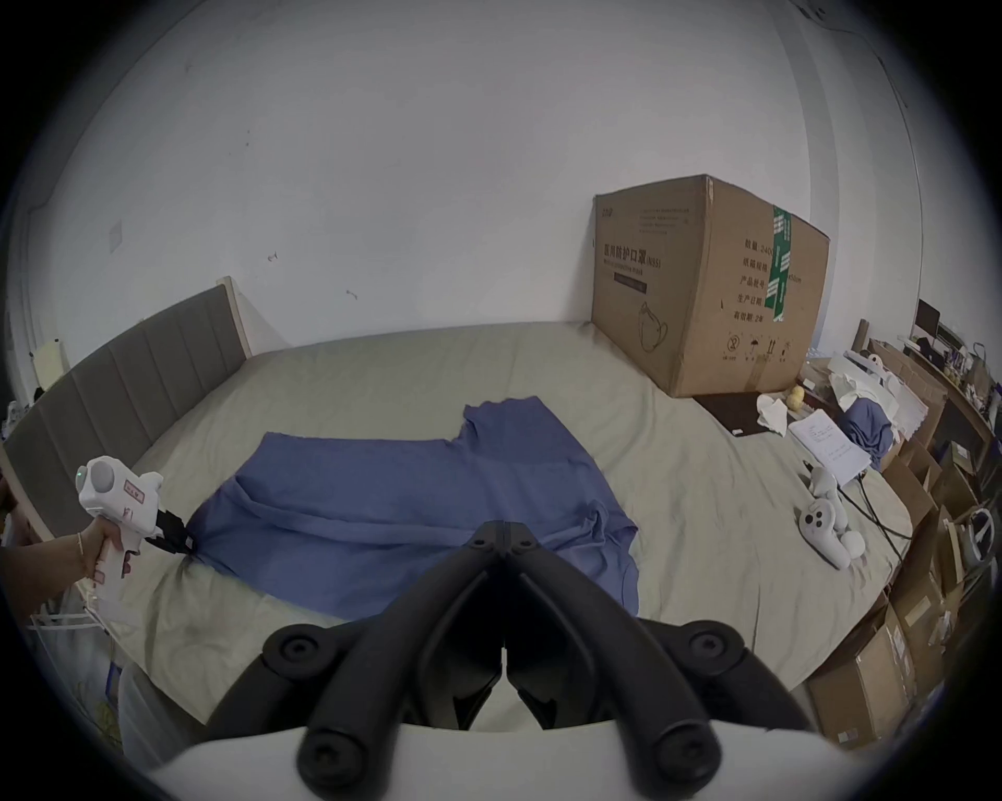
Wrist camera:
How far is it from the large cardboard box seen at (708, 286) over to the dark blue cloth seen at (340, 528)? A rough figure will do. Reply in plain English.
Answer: About 768 millimeters apart.
